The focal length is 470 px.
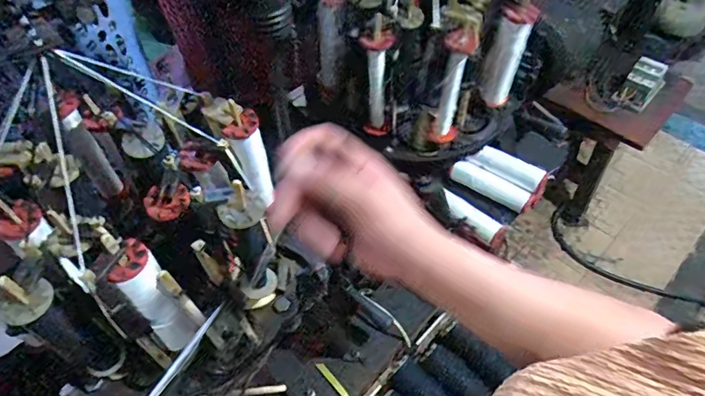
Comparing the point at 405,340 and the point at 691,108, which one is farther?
the point at 691,108

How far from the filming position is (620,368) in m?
0.251

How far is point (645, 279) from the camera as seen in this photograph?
4.696 feet

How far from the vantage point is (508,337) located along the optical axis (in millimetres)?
362

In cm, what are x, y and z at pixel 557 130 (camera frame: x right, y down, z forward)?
(38.6, -12.6, 89.0)

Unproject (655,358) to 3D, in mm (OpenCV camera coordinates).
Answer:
(156, 82, 243)

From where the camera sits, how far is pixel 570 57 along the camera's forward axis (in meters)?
0.912

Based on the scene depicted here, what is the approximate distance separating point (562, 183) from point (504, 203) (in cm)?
78.7

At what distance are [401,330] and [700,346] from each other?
0.538 metres

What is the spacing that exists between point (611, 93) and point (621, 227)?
686 mm

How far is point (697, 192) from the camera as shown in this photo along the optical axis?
147.8cm

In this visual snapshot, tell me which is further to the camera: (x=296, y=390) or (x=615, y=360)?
(x=296, y=390)

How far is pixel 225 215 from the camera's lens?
42.9 centimetres

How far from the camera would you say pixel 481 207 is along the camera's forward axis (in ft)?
2.739

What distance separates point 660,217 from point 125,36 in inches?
60.46

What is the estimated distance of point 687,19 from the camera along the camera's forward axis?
1000mm

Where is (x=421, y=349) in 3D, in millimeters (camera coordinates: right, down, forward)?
(107, 236, 738)

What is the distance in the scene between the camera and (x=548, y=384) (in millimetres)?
263

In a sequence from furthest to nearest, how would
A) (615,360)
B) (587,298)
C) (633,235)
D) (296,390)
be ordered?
(633,235) > (296,390) > (587,298) > (615,360)

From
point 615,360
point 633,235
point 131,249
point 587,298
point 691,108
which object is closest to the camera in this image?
point 615,360

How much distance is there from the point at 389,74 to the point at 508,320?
1.268 ft

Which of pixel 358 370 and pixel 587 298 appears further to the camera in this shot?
pixel 358 370

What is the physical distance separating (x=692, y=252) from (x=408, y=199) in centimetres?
147.1
